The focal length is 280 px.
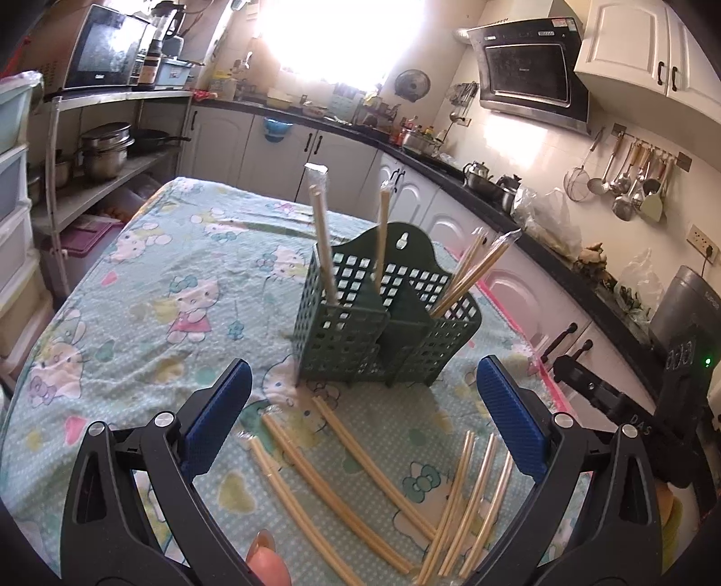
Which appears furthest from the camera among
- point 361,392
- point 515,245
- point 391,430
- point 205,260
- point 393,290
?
point 515,245

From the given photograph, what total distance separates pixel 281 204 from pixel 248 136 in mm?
1160

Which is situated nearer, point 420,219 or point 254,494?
point 254,494

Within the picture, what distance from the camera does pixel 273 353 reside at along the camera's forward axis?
281 mm

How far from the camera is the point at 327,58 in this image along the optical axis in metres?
1.625

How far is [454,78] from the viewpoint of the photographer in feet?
5.912

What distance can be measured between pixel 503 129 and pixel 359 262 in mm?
1688

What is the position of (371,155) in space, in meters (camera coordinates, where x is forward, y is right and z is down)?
(1.660, 0.075, -0.859)

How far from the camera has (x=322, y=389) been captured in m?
0.269

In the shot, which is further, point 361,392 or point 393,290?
point 393,290

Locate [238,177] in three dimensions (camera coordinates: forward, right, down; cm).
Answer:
(153.5, -76.3, -69.5)

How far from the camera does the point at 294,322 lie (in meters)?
0.333

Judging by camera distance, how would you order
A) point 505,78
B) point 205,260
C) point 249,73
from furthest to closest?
point 249,73 > point 505,78 > point 205,260

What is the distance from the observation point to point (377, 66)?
1733 mm

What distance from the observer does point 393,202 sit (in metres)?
1.382

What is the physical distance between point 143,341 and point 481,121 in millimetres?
2072

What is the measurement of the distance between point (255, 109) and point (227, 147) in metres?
0.284

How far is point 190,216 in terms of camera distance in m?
0.431

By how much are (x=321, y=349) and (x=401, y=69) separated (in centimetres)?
238.7

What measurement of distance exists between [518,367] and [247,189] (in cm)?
173.1

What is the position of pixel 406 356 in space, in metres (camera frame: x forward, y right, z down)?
(0.282, 0.049, 0.071)

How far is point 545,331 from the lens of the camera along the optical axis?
546mm
